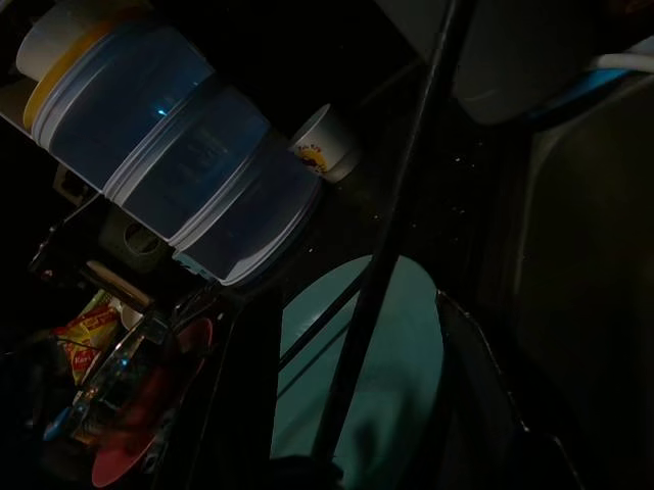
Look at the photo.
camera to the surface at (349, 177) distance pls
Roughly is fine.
About 56 cm

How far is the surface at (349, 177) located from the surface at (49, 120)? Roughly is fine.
About 37 cm

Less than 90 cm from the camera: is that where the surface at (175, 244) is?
Yes

